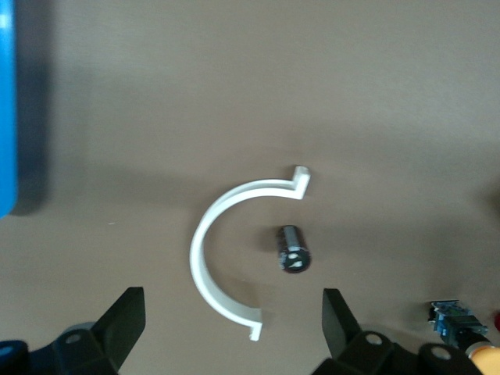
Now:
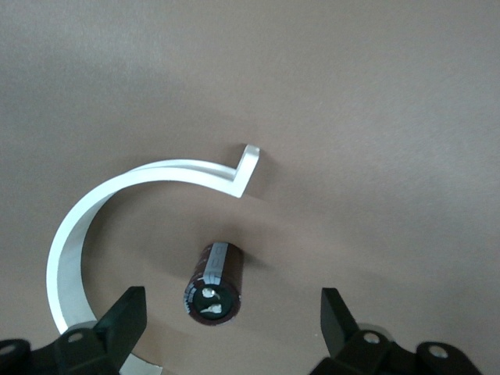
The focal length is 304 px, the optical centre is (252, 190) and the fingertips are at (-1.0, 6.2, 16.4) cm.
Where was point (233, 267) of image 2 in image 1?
[302, 239]
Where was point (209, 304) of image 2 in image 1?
[293, 262]
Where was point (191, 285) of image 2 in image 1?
[283, 253]
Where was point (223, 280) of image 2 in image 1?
[301, 247]
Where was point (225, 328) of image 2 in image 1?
[304, 274]
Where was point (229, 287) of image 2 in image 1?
[304, 251]
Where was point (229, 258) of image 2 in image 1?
[298, 234]
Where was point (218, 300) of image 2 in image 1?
[299, 259]
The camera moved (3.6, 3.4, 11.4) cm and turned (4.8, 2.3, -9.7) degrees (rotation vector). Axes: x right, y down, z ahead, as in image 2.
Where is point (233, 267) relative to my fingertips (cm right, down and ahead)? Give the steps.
Same point in image 1: (302, 239)
Lens distortion: small
Corrected for the turn = (302, 239) rotated by (-4.8, -2.3, 9.7) degrees = (279, 272)
Shift in x = 279 - 233 = 46 px
Pixels from centre = 279 - 252 = 27 px
Depth = (focal length * move right - pixels from centre * move ahead) / shift = (304 * 3.6 - 27 * 11.4) / 46 = (1094.4 - 307.8) / 46 = 786.6 / 46 = 17.1 cm
Right of the camera = (x - centre x) * depth / focal length = (233 - 252) * 17.1 / 304 = -1.1 cm
Down from the camera = (y - centre y) * depth / focal length = (267 - 190) * 17.1 / 304 = 4.3 cm
Offset = (right, down, depth) - fingertips = (-1.1, 4.3, 17.1) - (-1.0, 6.2, 16.4) = (-0.1, -1.9, 0.7) cm
Would the fingertips close on that exact spot? no
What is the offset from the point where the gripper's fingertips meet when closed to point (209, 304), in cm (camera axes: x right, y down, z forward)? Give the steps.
Same point in image 1: (293, 262)
Lens distortion: small
Corrected for the turn = (293, 262) rotated by (-4.8, -2.3, 9.7) degrees = (266, 294)
Shift in x = 266 - 209 = 57 px
Pixels from centre = 266 - 252 = 14 px
Depth = (focal length * move right - pixels from centre * move ahead) / shift = (304 * 3.6 - 14 * 11.4) / 57 = (1094.4 - 159.6) / 57 = 934.8 / 57 = 16.4 cm
Right of the camera = (x - centre x) * depth / focal length = (209 - 252) * 16.4 / 304 = -2.3 cm
Down from the camera = (y - centre y) * depth / focal length = (304 - 190) * 16.4 / 304 = 6.1 cm
Offset = (right, down, depth) - fingertips = (-2.3, 6.1, 16.4) - (-1.0, 6.2, 16.4) = (-1.3, -0.1, 0.0) cm
Would the fingertips close on that exact spot? yes
